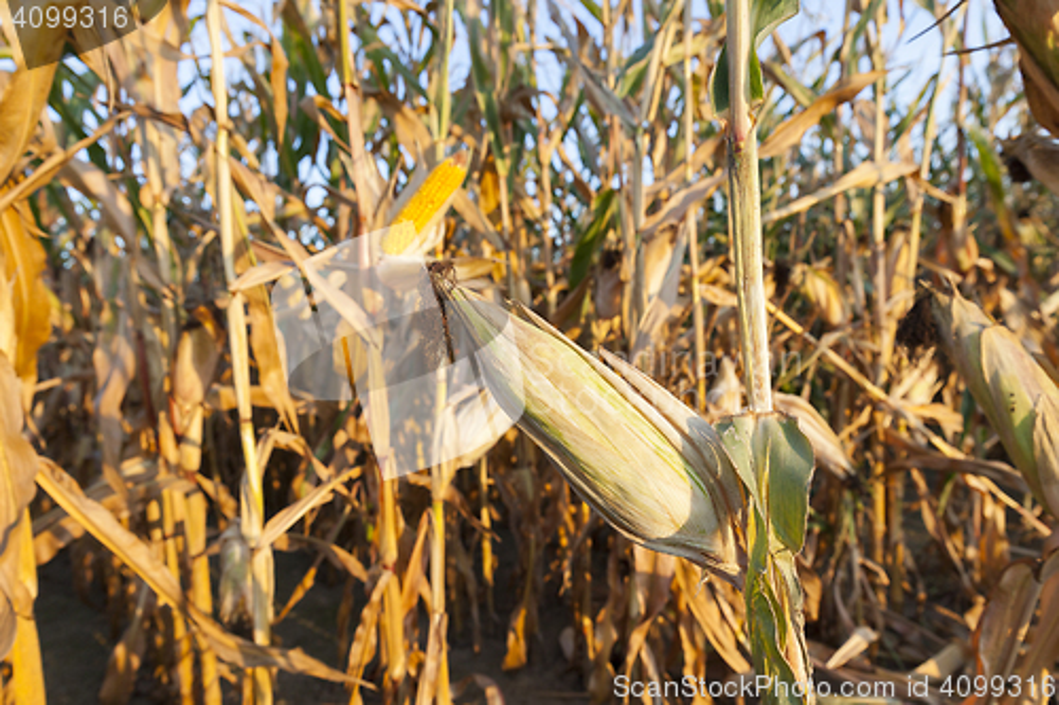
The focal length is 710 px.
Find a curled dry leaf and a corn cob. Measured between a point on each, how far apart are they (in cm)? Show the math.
Curled dry leaf: pixel (168, 583), depth ≈ 74.3 cm
Corn cob: pixel (611, 435), depth ≈ 41.8 cm
Difference across the image ≈ 46.8 cm
Depth difference = 74.3 − 41.8 = 32.5 cm
Distance = √(difference across the image² + depth difference²) = √(46.8² + 32.5²) = 57.0 cm
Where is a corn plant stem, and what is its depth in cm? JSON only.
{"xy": [437, 545], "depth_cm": 79.6}
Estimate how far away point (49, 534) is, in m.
0.813
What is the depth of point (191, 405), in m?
0.899
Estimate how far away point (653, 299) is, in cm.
86.2
